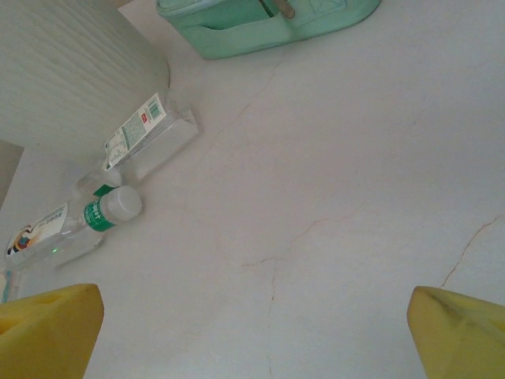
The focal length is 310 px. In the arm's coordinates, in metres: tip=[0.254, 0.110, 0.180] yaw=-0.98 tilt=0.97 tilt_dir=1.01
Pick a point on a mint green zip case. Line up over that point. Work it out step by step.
Mint green zip case: at (222, 28)
Going straight down, the gripper lands at: (369, 309)
Offset right in the picture: about -0.108 m
Offset up in the picture: about 0.294 m
Picture right, in the arm's axes = (cos(yaw), sin(yaw)) = (cos(-0.98), sin(-0.98)) = (0.557, -0.830)
Picture up, in the arm's axes = (-sin(yaw), cos(yaw)) = (0.830, 0.557)
Move = offset right * picture right + offset up * picture up = -0.108 * (0.557, -0.830) + 0.294 * (0.830, 0.557) = (0.184, 0.253) m
New position = tip + move = (0.254, 0.110) + (0.184, 0.253) = (0.438, 0.363) m
Distance to move = sqrt(0.184^2 + 0.253^2) = 0.313 m
Lined up before moving (within 0.02 m)? 0.313 >= 0.02, so no
